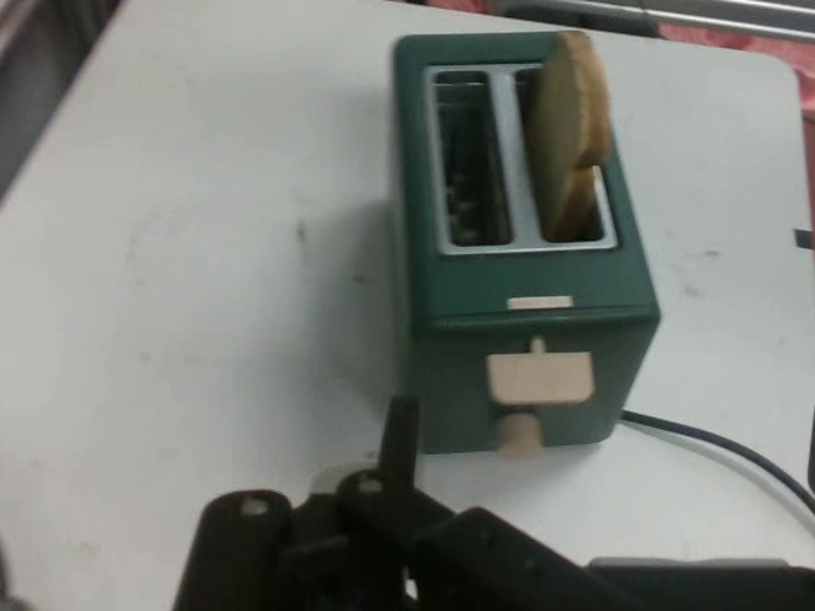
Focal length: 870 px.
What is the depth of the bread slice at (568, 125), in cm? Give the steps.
Physical span: about 11.0 cm
Opposite edges: (568, 31), (568, 240)
Span in the image = 240 - 31 = 209 px
Distance from the camera = focal length * physical span / span in the image = 870 * 11.0 / 209 = 45.8 cm
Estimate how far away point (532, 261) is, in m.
0.449
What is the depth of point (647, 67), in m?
0.768
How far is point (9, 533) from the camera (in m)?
0.506
